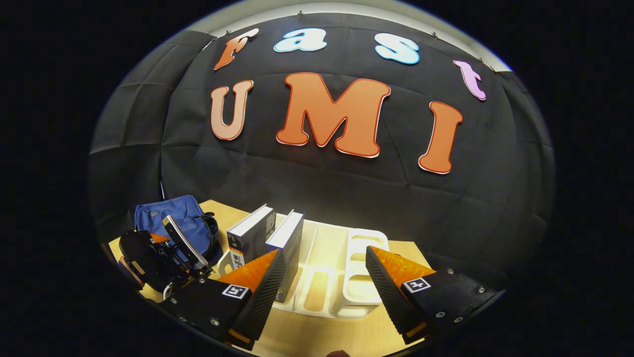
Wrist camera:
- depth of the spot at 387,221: 23.0in.
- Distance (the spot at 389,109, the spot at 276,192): 21.8in.
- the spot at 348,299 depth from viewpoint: 7.5in.
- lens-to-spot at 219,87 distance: 19.9in.
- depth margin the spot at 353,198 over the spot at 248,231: 13.0in.
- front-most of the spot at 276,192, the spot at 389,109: The spot at 389,109.
